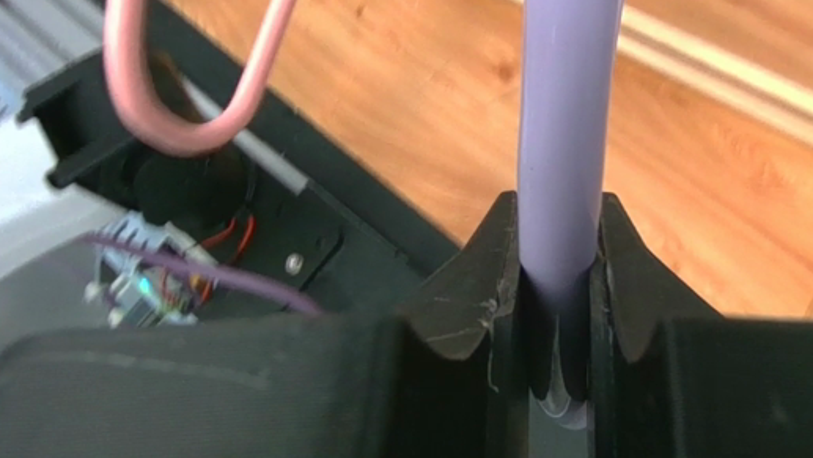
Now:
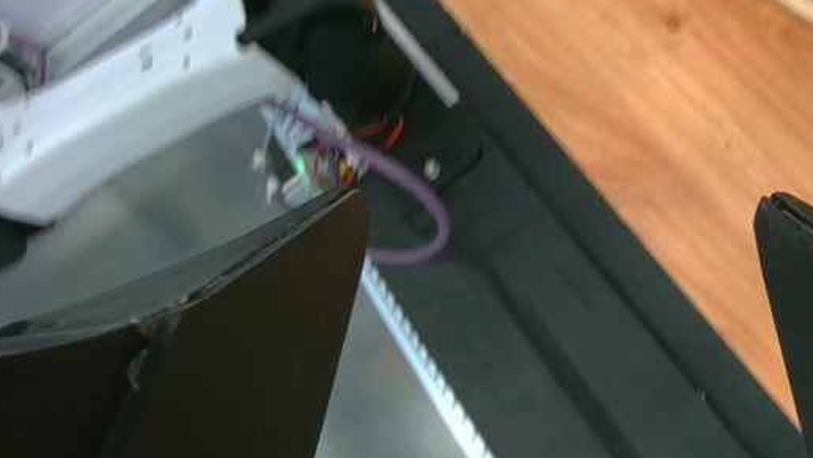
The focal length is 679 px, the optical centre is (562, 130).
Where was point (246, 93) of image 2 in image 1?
[64, 234]
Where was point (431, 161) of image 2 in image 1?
[292, 256]
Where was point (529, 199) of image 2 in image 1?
[399, 272]
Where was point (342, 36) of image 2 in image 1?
[171, 159]
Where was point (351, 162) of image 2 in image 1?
[202, 276]
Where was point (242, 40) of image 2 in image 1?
[56, 181]
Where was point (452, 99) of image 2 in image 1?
[299, 186]
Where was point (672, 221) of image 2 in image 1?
hidden
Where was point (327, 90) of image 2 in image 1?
[166, 212]
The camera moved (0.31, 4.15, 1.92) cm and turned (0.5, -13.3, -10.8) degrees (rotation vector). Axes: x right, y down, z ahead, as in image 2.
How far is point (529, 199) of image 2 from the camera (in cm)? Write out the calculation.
Match in image 1: (399, 272)
Lens distortion: small
With the camera's turn undone = (399, 272) rotated by (-0.5, 13.3, 10.8) degrees = (535, 256)
Disparity in y = 256 - 199 = 57 px
Pixels from centre = 256 - 130 = 126 px
Depth = (focal length × move down - pixels from centre × move ahead) / disparity = (679 × 4.15 - 126 × 1.92) / 57 = (2817.85 - 241.92) / 57 = 2575.93 / 57 = 45.2 cm
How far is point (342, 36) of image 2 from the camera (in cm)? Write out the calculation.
Match in image 1: (171, 159)
Lens distortion: small
With the camera's turn undone = (171, 159) rotated by (-0.5, 13.3, 10.8) degrees = (359, 109)
Disparity in y = 109 - 36 = 73 px
Pixels from centre = 109 - 130 = -21 px
Depth = (focal length × move down - pixels from centre × move ahead) / disparity = (679 × 4.15 - (-21) × 1.92) / 73 = (2817.85 - (-40.32)) / 73 = 2858.17 / 73 = 39.2 cm
